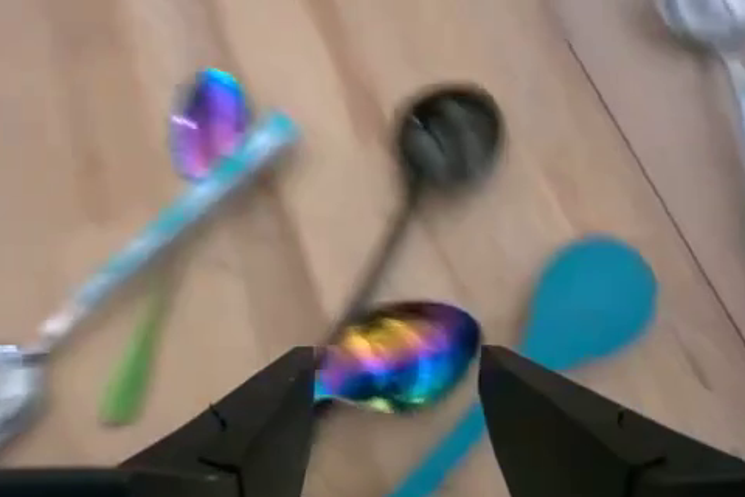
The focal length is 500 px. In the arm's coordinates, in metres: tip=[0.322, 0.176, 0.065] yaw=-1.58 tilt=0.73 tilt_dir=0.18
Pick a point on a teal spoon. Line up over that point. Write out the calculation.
Teal spoon: at (590, 302)
Spot straight below the gripper: (409, 399)
Offset right in the picture ≈ 0.065 m
Offset up in the picture ≈ 0.034 m
Picture right, in the arm's axes = (cos(yaw), sin(yaw)) = (cos(-1.58), sin(-1.58)) = (-0.009, -1.000)
Picture up, in the arm's axes = (-sin(yaw), cos(yaw)) = (1.000, -0.009)
Move = offset right * picture right + offset up * picture up = 0.065 * (-0.009, -1.000) + 0.034 * (1.000, -0.009) = (0.033, -0.065) m
Goal = tip + move = (0.322, 0.176) + (0.033, -0.065) = (0.355, 0.111) m
Length of the move = sqrt(0.033^2 + (-0.065)^2) = 0.073 m
Already lined up (within 0.02 m)? 0.073 >= 0.02, so no
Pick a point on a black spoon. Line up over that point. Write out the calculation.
Black spoon: at (447, 135)
Spot straight below the gripper: (409, 399)
Offset right in the picture ≈ 0.019 m
Offset up in the picture ≈ 0.100 m
Picture right, in the arm's axes = (cos(yaw), sin(yaw)) = (cos(-1.58), sin(-1.58)) = (-0.009, -1.000)
Picture up, in the arm's axes = (-sin(yaw), cos(yaw)) = (1.000, -0.009)
Move = offset right * picture right + offset up * picture up = 0.019 * (-0.009, -1.000) + 0.100 * (1.000, -0.009) = (0.100, -0.020) m
Goal = tip + move = (0.322, 0.176) + (0.100, -0.020) = (0.422, 0.156) m
Length of the move = sqrt(0.100^2 + (-0.020)^2) = 0.102 m
Already lined up (within 0.02 m)? 0.102 >= 0.02, so no
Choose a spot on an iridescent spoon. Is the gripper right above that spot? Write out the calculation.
Iridescent spoon: at (398, 354)
Spot straight below the gripper: (409, 399)
Offset right in the picture ≈ -0.003 m
Offset up in the picture ≈ 0.014 m
Picture right, in the arm's axes = (cos(yaw), sin(yaw)) = (cos(-1.58), sin(-1.58)) = (-0.009, -1.000)
Picture up, in the arm's axes = (-sin(yaw), cos(yaw)) = (1.000, -0.009)
Move = offset right * picture right + offset up * picture up = -0.003 * (-0.009, -1.000) + 0.014 * (1.000, -0.009) = (0.014, 0.003) m
Goal = tip + move = (0.322, 0.176) + (0.014, 0.003) = (0.336, 0.179) m
Length of the move = sqrt(0.014^2 + 0.003^2) = 0.014 m
Lined up (within 0.02 m)? 0.014 < 0.02, so yes
